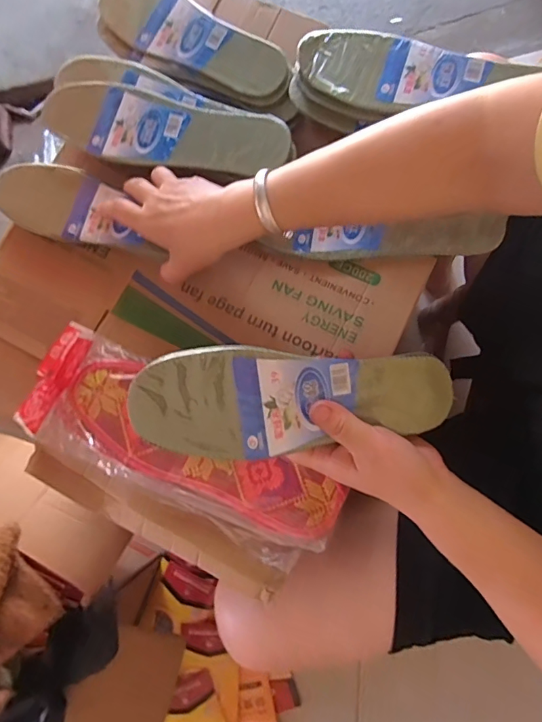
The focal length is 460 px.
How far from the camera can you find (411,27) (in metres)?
1.054

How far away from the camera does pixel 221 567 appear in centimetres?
39.8

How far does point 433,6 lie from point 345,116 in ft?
3.025

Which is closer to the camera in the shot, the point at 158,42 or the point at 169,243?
the point at 169,243

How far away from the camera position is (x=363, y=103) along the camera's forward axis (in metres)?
0.399

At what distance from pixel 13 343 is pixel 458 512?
0.438 meters

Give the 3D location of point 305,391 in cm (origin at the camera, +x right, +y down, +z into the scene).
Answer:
(2.6, 2.1, 34.0)

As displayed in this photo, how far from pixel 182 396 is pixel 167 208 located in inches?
6.88

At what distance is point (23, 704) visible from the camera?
1.855 ft

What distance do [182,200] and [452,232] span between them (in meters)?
0.245

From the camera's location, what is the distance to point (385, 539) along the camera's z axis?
17.93 inches

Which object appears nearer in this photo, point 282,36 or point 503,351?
point 282,36

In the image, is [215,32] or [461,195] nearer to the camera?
[461,195]

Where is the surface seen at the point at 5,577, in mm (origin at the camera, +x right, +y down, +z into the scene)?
(-300, 244, 557)

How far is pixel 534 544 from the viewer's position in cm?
35.1

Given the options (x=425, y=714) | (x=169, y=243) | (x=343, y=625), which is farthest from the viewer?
(x=425, y=714)

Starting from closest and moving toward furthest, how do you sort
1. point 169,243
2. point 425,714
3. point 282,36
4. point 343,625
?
point 169,243, point 343,625, point 282,36, point 425,714

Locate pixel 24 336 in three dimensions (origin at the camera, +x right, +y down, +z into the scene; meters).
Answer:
(-0.248, -0.026, 0.479)

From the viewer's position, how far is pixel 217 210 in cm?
37.8

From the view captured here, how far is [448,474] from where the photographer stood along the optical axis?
35.6 cm

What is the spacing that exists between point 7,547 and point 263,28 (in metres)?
0.664

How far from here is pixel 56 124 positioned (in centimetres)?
45.8

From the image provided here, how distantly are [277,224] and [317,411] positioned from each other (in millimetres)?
151
